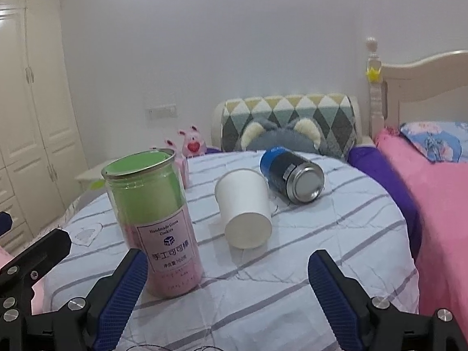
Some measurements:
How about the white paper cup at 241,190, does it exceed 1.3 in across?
Yes.

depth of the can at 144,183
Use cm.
18.3 cm.

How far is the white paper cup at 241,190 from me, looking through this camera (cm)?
28.9 cm.

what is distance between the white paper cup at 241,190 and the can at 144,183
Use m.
0.132 m.

